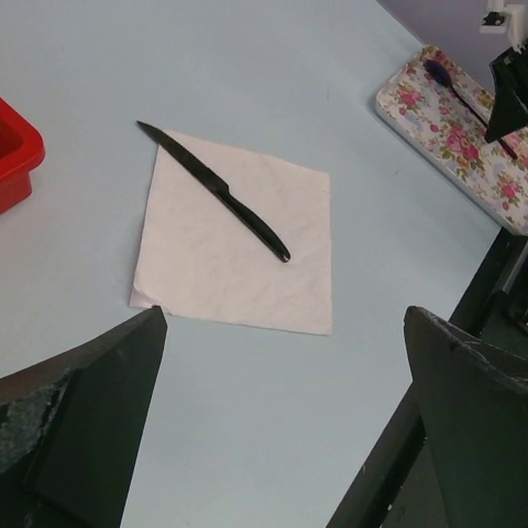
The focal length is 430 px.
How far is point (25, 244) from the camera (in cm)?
37.1
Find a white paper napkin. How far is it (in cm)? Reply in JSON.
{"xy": [204, 268], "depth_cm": 42.0}
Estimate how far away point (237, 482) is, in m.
0.360
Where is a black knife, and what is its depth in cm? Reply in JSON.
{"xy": [189, 162], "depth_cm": 45.8}
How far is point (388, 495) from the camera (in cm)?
40.2
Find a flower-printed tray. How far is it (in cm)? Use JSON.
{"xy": [509, 187], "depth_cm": 64.1}
